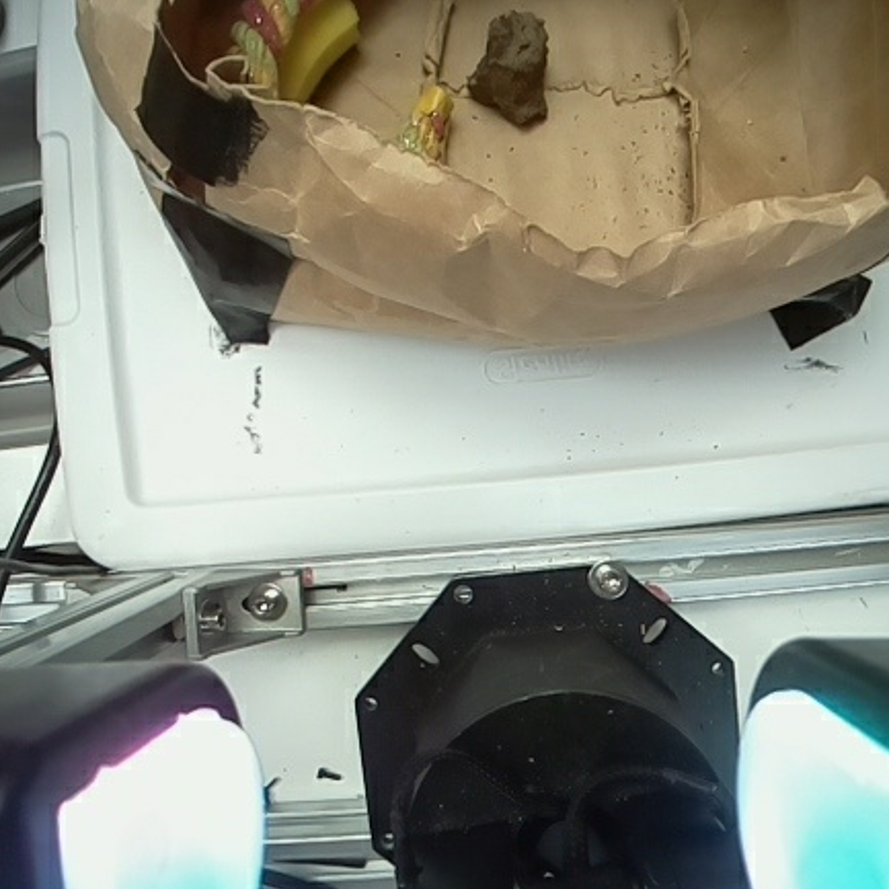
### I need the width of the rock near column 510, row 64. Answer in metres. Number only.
0.028

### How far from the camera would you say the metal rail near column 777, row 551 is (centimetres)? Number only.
26.9

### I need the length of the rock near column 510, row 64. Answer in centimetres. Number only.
3.9

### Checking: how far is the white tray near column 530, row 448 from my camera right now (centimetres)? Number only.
27.4

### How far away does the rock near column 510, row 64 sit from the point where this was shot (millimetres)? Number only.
252

